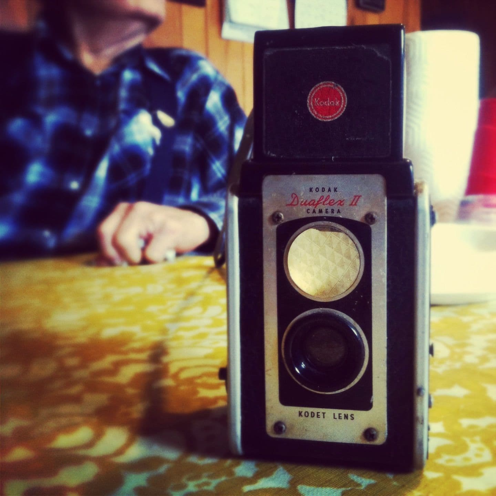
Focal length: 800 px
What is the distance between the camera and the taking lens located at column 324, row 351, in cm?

about 31.8 cm

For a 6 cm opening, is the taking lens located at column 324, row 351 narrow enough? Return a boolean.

true

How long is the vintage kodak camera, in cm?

about 17.0 cm

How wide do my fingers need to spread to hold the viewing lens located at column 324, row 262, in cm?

about 3.0 cm

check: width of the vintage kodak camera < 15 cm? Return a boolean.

true

